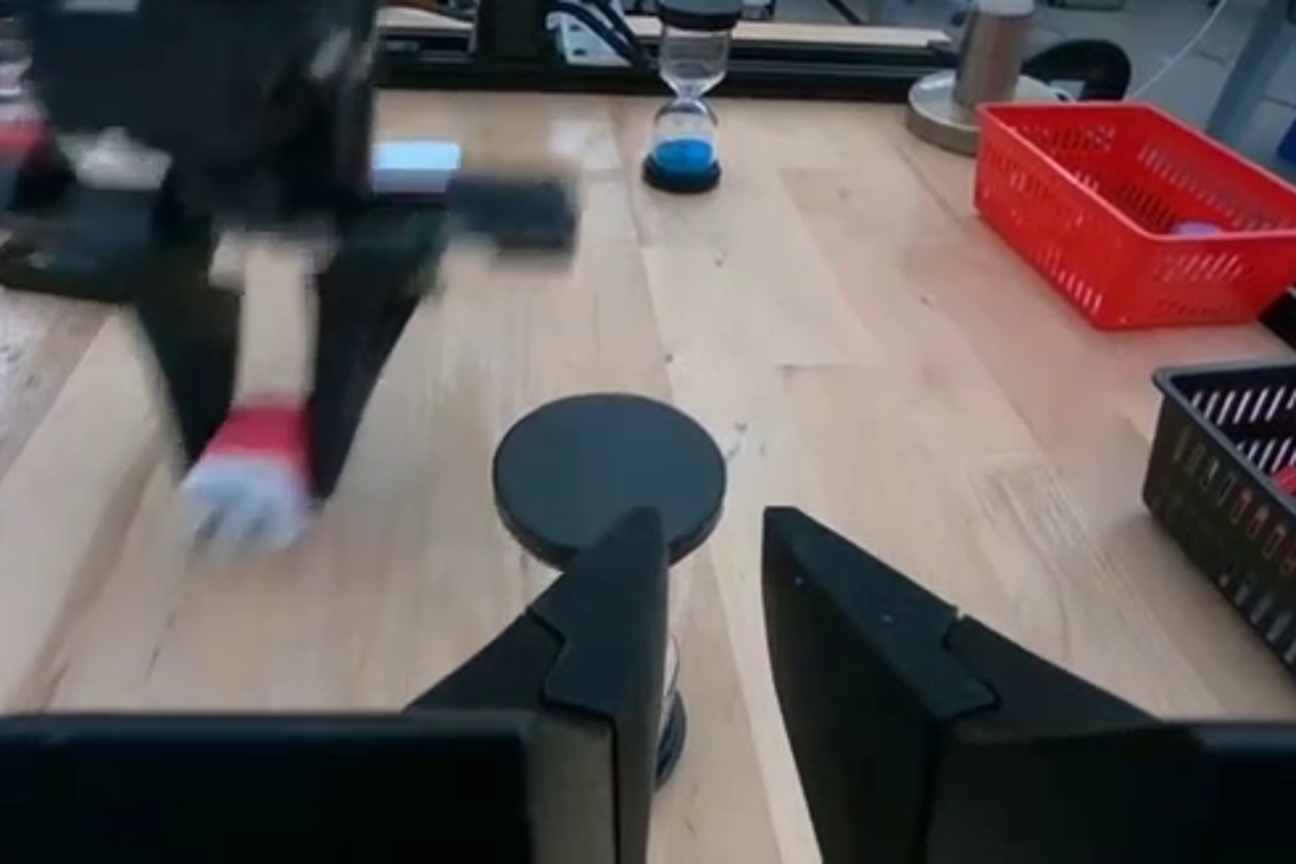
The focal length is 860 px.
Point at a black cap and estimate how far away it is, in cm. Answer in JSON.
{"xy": [696, 9], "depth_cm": 43.3}
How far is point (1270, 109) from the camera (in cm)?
289.6
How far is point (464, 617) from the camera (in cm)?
25.3
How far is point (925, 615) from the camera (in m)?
0.07
